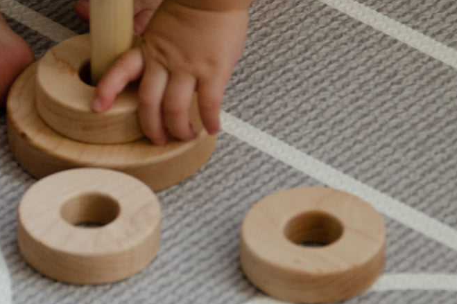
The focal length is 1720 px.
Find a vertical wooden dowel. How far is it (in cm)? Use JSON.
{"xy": [110, 5], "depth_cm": 102.2}
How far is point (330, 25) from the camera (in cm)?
117.7
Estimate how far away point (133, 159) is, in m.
1.042
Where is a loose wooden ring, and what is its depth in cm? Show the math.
Position in the image: (313, 246)
Opposite edges: (242, 244), (384, 246)
Span in the image = sqrt((384 - 242)^2 + (246 - 244)^2) = 142 px
Actual span ≈ 8.2 cm
Distance from the camera = focal length * actual span / span in the image = 1720 * 8.2 / 142 = 99.3 cm
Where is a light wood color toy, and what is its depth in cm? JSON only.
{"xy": [71, 93], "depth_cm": 105.1}
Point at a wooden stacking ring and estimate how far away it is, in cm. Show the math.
Position in the image: (93, 156)
Opposite edges: (7, 123), (202, 165)
Span in the image = sqrt((202 - 7)^2 + (165 - 123)^2) = 199 px
Actual span ≈ 12.2 cm
Distance from the camera = focal length * actual span / span in the image = 1720 * 12.2 / 199 = 105.4 cm
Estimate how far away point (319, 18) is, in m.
1.183
